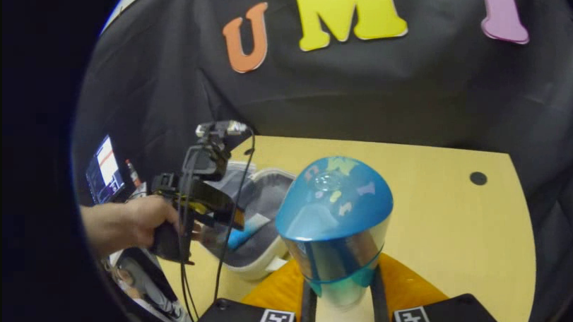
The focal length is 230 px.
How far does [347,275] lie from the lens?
0.084 meters

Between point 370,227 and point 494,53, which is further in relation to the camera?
point 494,53

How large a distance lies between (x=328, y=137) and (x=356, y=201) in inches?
32.56

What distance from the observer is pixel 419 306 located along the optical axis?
63 mm

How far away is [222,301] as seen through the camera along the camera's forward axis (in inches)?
3.18

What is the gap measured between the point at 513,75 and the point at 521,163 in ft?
1.121

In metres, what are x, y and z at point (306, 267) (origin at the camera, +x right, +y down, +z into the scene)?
(0.006, 0.049, 0.085)

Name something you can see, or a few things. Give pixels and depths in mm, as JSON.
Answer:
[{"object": "bottle", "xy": [335, 219], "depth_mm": 72}]

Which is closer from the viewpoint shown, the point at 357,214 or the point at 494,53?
the point at 357,214

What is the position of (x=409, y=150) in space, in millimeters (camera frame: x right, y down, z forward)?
(374, -43, 641)

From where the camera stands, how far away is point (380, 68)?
603 mm

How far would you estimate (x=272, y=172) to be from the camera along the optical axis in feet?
2.116

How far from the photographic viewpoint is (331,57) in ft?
2.205

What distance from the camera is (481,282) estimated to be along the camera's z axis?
0.763ft

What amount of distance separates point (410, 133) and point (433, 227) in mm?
405

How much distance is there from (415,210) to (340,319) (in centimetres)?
31.0

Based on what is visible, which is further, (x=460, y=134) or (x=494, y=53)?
(x=460, y=134)

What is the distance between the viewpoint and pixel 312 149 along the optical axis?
0.847 m
